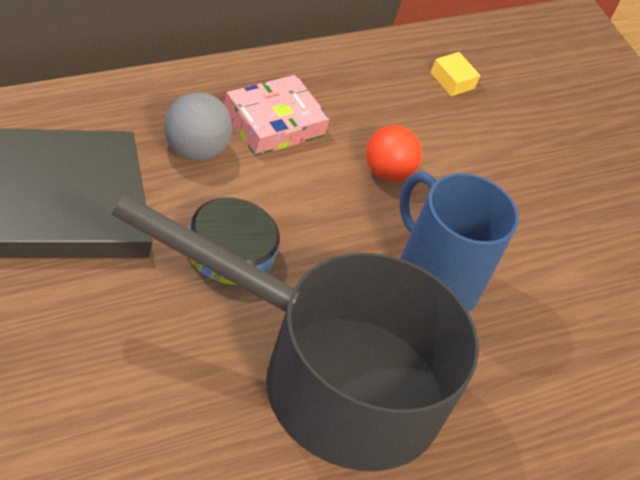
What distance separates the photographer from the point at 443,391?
1381 mm

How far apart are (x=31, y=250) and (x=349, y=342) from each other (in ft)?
0.985

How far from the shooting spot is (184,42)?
2096 mm

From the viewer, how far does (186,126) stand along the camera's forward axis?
146.1 centimetres

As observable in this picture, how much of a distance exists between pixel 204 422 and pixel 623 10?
2.268 metres

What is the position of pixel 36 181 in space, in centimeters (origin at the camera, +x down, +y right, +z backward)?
(-5.4, -26.2, -140.7)

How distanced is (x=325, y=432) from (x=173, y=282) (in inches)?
8.61

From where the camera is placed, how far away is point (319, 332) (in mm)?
1401

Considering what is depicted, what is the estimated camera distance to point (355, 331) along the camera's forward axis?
1412 millimetres

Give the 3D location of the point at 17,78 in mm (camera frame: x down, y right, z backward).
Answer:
(-212, -397, -2000)

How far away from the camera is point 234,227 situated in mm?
1417

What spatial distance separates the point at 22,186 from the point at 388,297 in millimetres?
351

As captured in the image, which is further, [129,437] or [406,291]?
[406,291]

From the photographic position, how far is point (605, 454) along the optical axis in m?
1.396

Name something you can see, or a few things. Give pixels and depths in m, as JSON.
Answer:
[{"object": "ball", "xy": [198, 126], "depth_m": 1.460}]

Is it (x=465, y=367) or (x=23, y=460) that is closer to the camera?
(x=23, y=460)

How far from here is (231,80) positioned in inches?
62.88
